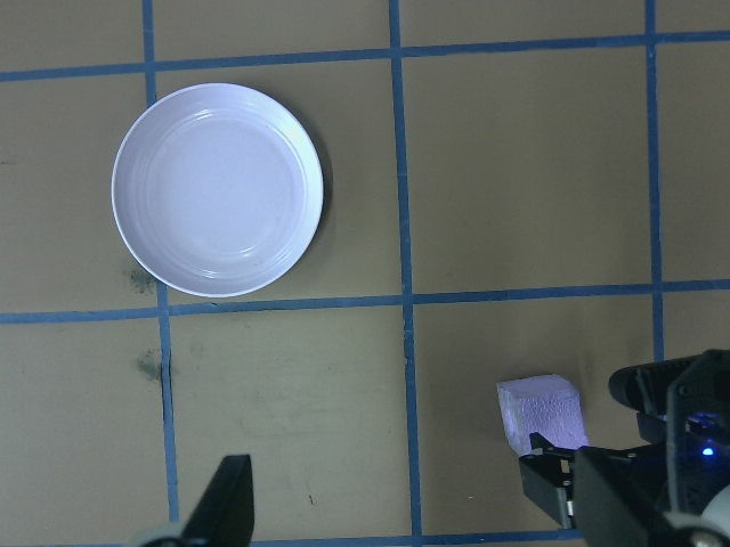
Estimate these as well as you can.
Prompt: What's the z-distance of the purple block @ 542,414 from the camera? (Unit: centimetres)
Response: 45.1 centimetres.

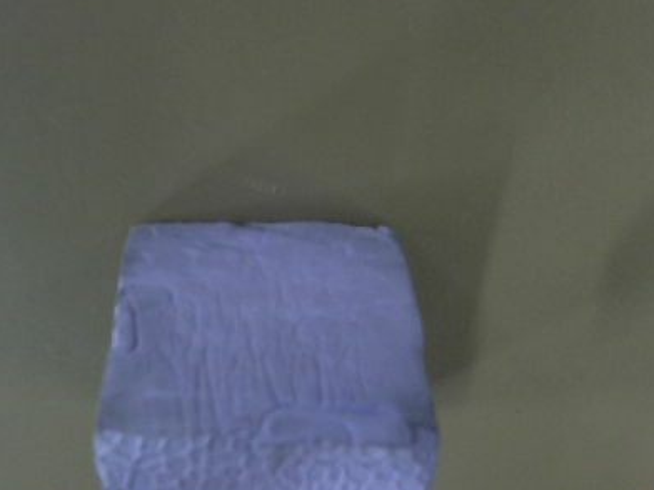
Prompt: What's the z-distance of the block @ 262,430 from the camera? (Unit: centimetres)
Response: 12.0 centimetres.

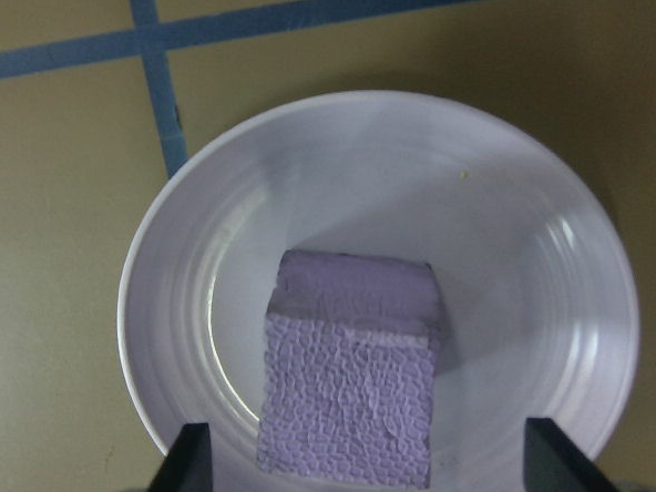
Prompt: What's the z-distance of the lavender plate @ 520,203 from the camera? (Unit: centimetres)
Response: 20.2 centimetres.

